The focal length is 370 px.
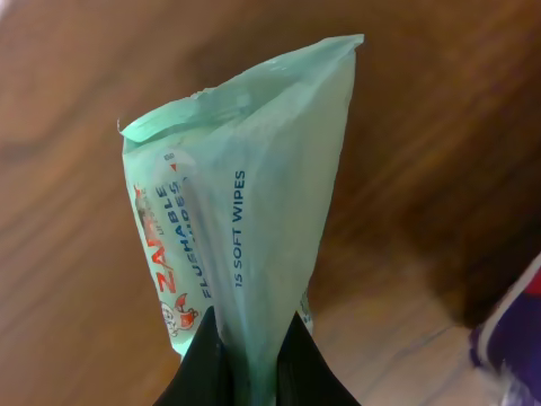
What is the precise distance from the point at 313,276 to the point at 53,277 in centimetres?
14.1

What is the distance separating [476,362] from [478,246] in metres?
0.04

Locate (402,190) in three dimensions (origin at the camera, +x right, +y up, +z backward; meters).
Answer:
(0.047, 0.005, -0.135)

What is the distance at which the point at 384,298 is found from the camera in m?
0.14

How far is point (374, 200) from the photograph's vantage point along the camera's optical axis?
13.7 cm

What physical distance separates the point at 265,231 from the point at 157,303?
0.360 ft

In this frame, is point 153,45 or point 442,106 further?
point 153,45

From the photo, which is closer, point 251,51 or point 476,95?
point 476,95

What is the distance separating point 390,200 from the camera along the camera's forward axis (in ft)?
0.45

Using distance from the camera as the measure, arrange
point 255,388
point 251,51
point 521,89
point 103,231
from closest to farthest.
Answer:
1. point 255,388
2. point 521,89
3. point 251,51
4. point 103,231

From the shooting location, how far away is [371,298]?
0.451 feet

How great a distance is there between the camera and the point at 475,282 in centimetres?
12.7

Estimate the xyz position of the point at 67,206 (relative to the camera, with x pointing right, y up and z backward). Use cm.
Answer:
(-10.8, -0.2, -18.5)

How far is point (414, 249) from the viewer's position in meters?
0.13

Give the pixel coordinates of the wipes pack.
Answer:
(246, 192)

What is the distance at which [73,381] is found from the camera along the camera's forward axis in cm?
18.1

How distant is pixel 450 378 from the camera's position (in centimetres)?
12.9
